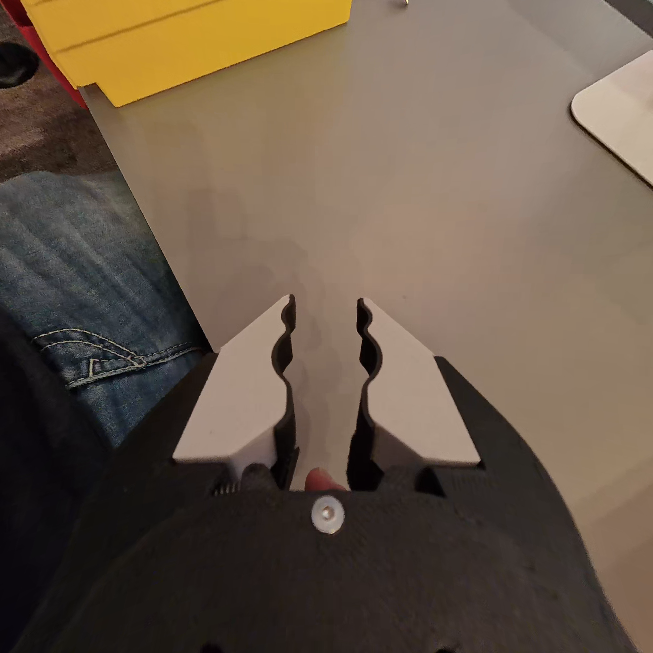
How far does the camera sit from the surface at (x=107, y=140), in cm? 25.4 centimeters
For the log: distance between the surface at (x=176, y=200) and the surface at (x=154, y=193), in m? 0.021 meters
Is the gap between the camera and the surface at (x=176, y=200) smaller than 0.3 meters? yep
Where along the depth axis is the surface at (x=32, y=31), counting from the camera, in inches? 36.3 inches
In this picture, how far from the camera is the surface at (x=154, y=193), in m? 0.240 meters
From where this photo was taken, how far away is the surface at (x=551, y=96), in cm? 28.2 centimeters
